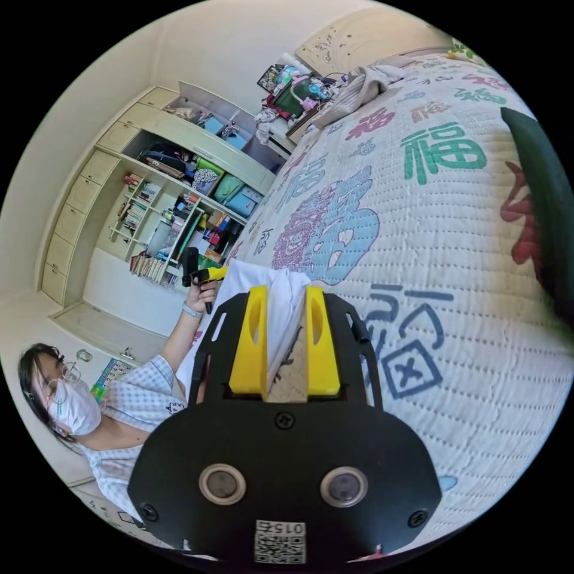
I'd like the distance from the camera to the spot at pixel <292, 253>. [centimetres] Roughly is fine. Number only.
24

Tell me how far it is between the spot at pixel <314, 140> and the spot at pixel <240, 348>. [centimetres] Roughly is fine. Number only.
72

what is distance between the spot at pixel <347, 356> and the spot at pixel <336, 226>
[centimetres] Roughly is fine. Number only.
15

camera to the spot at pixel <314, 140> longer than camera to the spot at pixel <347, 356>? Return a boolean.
True

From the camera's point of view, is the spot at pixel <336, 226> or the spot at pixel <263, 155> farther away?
spot at pixel <263, 155>

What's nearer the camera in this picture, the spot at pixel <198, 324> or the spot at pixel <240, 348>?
spot at pixel <240, 348>

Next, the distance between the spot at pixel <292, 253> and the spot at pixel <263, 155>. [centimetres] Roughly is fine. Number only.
279

